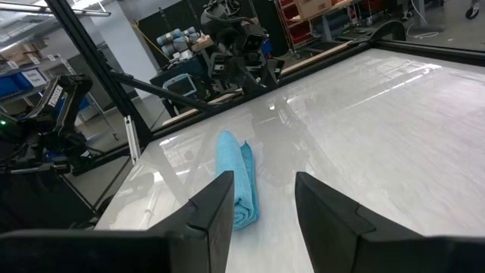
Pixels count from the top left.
The towel at (235, 159) lies ahead of the gripper tips, along the gripper axis, by 23.1 centimetres.
Measured sideways from the fingers, the position of the towel at (235, 159) is 2.2 centimetres to the left.
